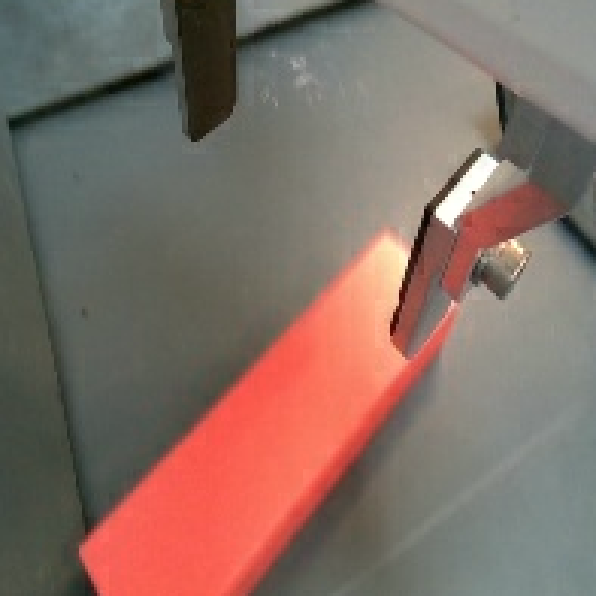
Question: what is distance of point (58, 307) to the camera
[A] 214 mm
[B] 468 mm
Answer: A

Question: I'm wondering how far point (419, 68) is from point (198, 543).
[A] 1072 mm
[B] 268 mm
[C] 134 mm
[D] 536 mm
Answer: B

Question: By what amount is point (231, 558) deeper than point (537, 161)?
[A] 149 mm
[B] 104 mm
[C] 50 mm
[D] 72 mm
Answer: C

